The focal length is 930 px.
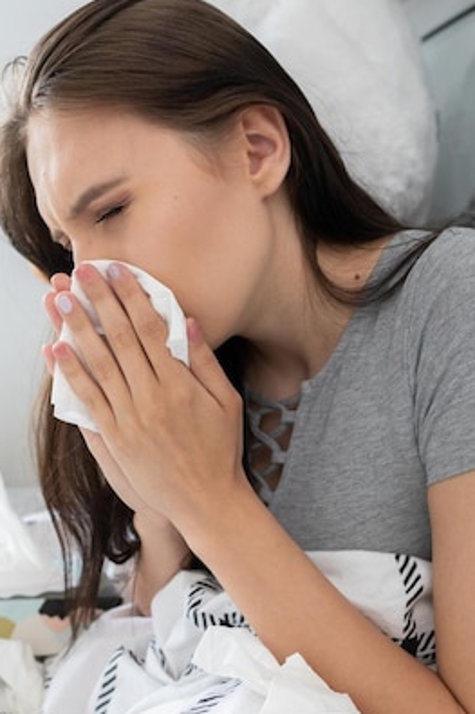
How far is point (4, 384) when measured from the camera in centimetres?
199

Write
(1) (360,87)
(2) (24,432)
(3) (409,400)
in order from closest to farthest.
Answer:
(3) (409,400) → (1) (360,87) → (2) (24,432)

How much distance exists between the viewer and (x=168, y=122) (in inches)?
29.1

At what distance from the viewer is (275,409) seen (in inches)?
35.7

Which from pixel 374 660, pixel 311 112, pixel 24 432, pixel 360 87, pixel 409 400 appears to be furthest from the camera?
pixel 24 432

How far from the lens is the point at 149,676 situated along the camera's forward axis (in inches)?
31.8

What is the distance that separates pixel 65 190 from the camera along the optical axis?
0.73 meters

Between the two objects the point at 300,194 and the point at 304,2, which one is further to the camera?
the point at 304,2

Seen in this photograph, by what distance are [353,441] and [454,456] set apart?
14 centimetres

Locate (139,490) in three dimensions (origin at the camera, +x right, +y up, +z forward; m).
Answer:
(-0.08, -0.10, 0.73)

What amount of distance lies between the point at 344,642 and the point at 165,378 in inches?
9.3

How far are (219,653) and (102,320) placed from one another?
0.86 ft

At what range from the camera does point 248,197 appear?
78 centimetres

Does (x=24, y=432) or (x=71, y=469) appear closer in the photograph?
(x=71, y=469)

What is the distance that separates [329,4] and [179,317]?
2.57 feet

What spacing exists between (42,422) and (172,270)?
351 mm

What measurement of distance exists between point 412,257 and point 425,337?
0.09 metres

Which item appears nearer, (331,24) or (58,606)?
(58,606)

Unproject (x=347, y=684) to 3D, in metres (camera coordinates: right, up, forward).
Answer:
(0.07, -0.22, 0.62)

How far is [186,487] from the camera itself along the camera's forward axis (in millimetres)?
692

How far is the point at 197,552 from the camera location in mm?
692

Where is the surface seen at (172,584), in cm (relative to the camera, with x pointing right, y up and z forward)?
(-6, -21, 86)

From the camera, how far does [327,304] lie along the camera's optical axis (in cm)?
85
